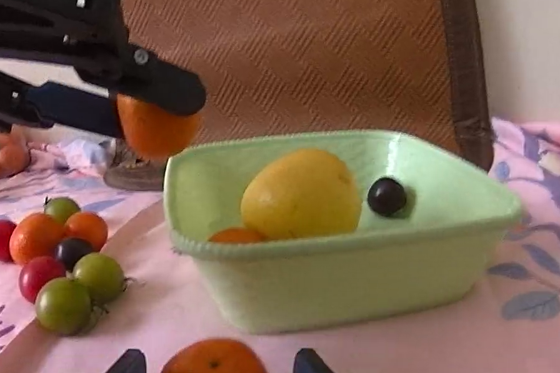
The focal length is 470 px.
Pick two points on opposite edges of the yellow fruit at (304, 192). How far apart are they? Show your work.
Real size: about 6.0 cm
Opposite edges: (242, 198), (358, 188)
Size in pixels = sqrt((358 - 242)^2 + (198 - 188)^2) = 116 px
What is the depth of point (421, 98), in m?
0.382
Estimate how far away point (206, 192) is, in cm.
31.4
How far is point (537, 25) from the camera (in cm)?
32.5
